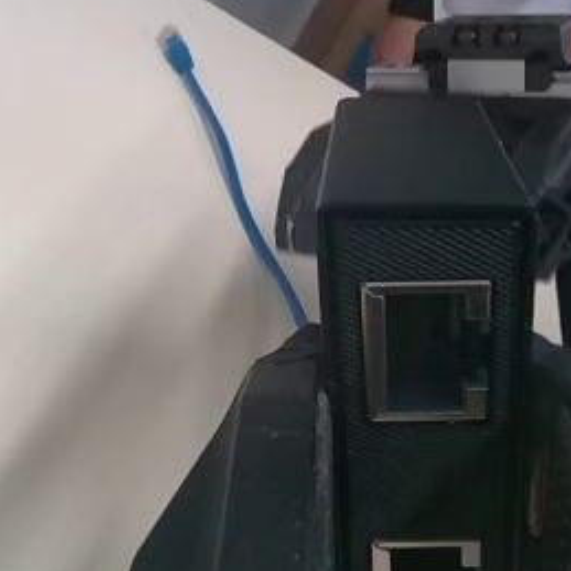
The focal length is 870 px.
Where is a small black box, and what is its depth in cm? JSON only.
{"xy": [424, 206], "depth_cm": 8.1}
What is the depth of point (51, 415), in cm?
27.1
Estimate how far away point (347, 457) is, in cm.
8.7
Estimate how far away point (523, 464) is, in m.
0.09
